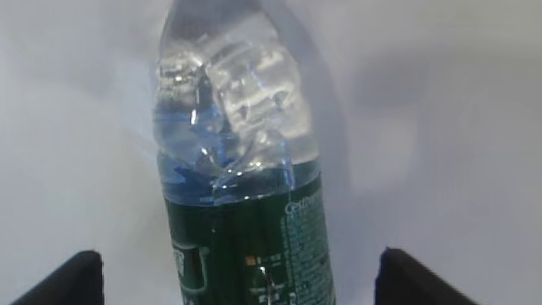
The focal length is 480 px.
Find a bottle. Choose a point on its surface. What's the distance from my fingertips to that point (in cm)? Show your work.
Where the fingertips would meet: pixel (240, 283), depth ≈ 12.0 cm
Bottle: pixel (238, 164), depth ≈ 15.9 cm
Forward = object depth − fingertip depth = 15.9 − 12.0 = 3.9 cm
Right of the fingertips ≈ 0.0 cm
Down from the fingertips ≈ -3.0 cm
Distance = √(forward² + right² + down²) = √(3.9² + 0.0² + (-3.0)²) = 4.9 cm
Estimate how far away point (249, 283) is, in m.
0.16
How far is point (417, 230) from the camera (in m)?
0.23
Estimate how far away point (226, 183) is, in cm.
15.8
